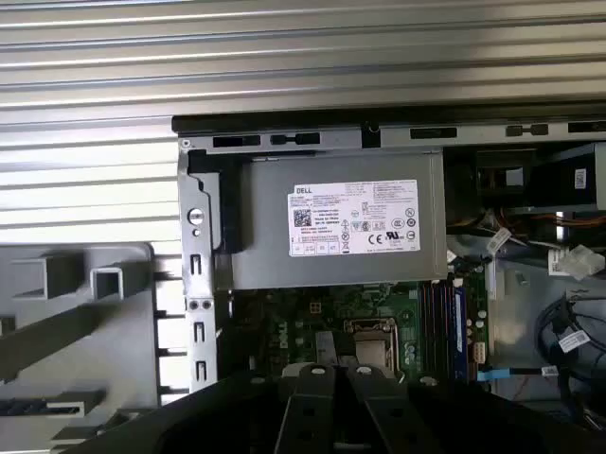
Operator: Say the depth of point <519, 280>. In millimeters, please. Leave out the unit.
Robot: 368
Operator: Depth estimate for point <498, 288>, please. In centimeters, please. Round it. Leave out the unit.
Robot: 38
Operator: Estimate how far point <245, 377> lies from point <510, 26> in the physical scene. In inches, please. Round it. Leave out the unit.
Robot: 17
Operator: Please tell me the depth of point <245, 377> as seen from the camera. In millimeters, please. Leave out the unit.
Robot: 112
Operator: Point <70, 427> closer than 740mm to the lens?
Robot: yes
